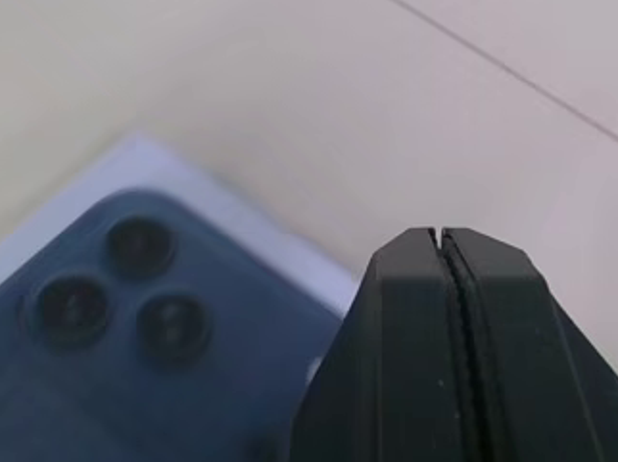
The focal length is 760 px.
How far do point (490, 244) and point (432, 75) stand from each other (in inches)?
4.87

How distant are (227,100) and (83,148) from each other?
0.119ft

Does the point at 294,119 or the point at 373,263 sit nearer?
the point at 373,263

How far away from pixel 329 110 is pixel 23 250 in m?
0.079

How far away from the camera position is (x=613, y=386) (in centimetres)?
6.7

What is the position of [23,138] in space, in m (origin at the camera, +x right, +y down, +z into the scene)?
(-0.065, -0.021, 0.179)

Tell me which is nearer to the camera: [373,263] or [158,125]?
[373,263]

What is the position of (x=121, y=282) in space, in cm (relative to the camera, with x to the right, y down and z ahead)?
(-3.8, 1.0, 15.7)

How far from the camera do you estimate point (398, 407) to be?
0.063 meters

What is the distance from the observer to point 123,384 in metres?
0.144

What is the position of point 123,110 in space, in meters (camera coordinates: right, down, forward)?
(-0.044, -0.029, 0.186)

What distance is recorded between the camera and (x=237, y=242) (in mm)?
165

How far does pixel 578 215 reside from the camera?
180 mm

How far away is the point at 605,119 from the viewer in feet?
0.644

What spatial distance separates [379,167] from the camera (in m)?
0.182

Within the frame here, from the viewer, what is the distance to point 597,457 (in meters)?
0.060

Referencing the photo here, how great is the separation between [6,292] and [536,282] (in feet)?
0.376

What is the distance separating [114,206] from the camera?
6.64 inches

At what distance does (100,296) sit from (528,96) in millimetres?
121

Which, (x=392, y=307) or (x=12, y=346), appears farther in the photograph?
(x=12, y=346)
